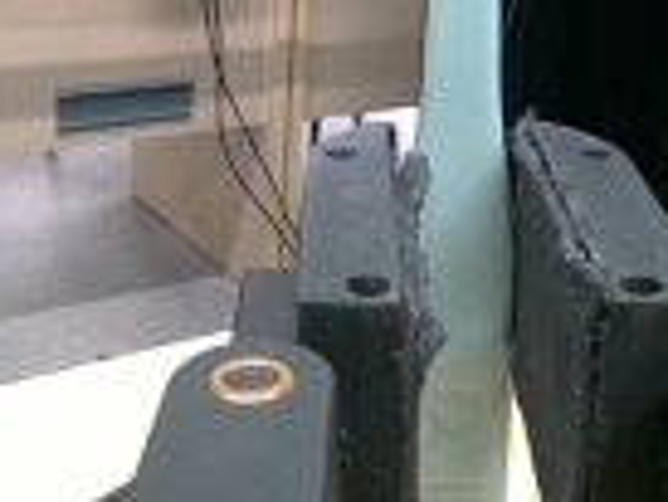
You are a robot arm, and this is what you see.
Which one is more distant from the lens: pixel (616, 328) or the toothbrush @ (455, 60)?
The toothbrush @ (455, 60).
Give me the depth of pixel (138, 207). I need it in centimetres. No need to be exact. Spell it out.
Two hundred twenty-four centimetres.
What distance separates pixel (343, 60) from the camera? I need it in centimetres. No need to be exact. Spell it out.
One hundred seventy-one centimetres.
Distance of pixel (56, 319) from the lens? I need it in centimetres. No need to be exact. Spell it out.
One hundred seventy-nine centimetres.
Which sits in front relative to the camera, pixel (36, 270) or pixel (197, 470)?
Pixel (197, 470).
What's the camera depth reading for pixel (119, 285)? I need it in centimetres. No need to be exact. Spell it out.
One hundred ninety-two centimetres.
